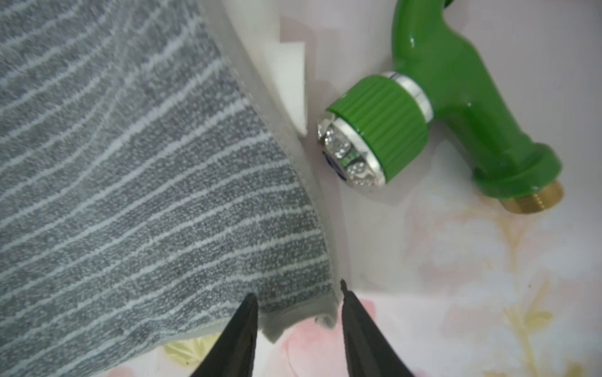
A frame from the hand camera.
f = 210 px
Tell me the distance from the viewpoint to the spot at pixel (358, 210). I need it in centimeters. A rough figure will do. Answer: around 11 centimeters
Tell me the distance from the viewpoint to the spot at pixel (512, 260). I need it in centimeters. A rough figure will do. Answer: around 11 centimeters
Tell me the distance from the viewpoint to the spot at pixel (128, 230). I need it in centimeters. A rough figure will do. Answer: around 11 centimeters
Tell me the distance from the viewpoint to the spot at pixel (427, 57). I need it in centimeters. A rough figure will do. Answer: around 8 centimeters
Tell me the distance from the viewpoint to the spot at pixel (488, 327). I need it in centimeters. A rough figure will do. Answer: around 12 centimeters
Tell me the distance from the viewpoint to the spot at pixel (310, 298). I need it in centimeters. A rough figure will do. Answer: around 10 centimeters
